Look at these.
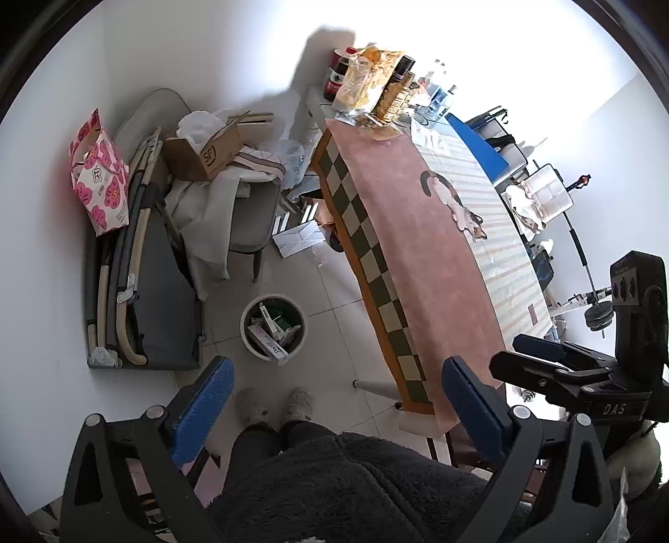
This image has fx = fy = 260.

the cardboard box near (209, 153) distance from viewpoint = 60.2cm
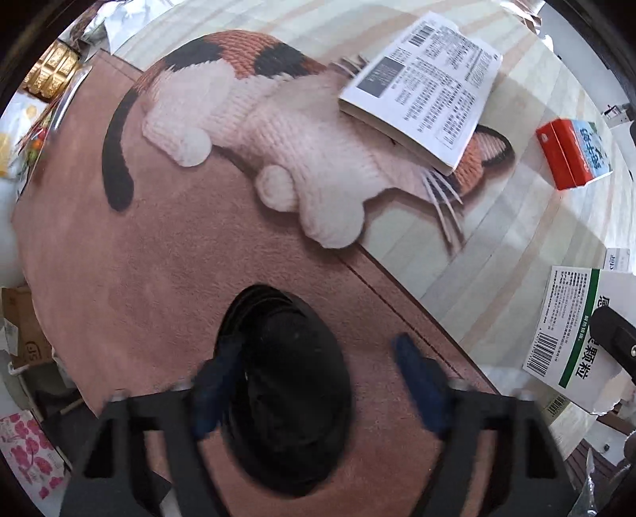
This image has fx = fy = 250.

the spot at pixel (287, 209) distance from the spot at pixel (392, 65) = 12.5cm
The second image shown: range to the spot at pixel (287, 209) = 13.7cm
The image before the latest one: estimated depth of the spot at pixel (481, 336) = 61.1cm
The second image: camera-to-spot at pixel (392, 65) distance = 11.8cm
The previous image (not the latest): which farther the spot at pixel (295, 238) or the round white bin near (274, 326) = the spot at pixel (295, 238)
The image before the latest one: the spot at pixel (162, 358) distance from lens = 56.2cm
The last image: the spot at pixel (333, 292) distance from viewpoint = 13.8cm
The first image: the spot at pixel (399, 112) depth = 75.0cm
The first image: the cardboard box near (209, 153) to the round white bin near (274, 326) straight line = 62.0cm
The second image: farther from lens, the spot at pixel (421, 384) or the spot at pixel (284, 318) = the spot at pixel (284, 318)
